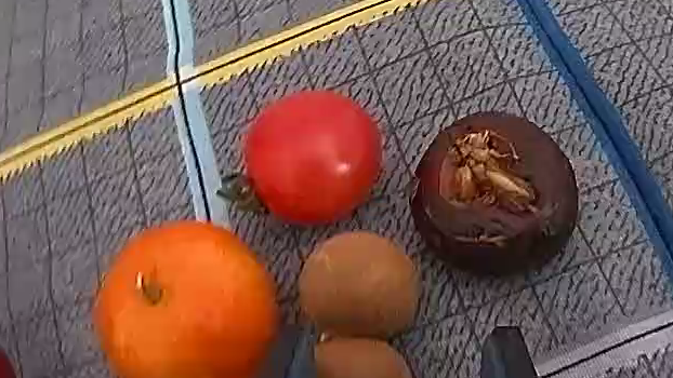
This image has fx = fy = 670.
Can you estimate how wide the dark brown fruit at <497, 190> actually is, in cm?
I'd put it at 3.6 centimeters.
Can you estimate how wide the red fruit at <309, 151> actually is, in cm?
I'd put it at 3.1 centimeters.
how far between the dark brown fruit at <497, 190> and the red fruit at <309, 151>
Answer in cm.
Roughly 4.2 centimeters in a straight line.
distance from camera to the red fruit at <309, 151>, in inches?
About 5.7 inches.
